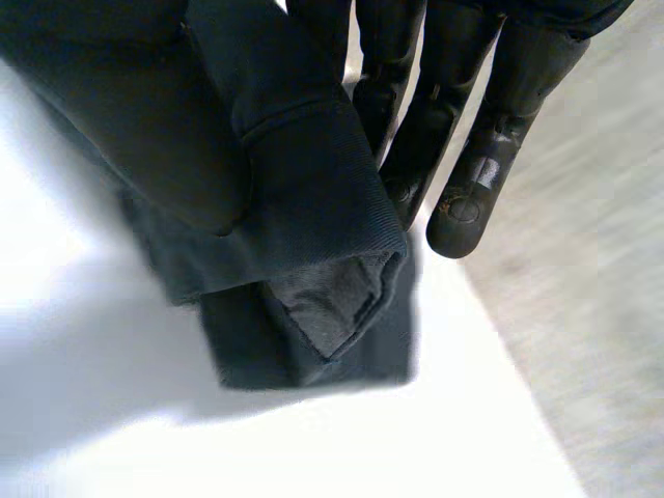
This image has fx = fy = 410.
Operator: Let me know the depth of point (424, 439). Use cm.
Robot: 33.8
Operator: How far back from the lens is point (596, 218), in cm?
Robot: 50.0
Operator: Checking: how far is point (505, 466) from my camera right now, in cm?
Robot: 43.8
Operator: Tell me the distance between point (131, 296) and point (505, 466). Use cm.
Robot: 43.1
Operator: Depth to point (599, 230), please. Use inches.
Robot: 19.6
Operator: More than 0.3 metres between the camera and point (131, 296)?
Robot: No.
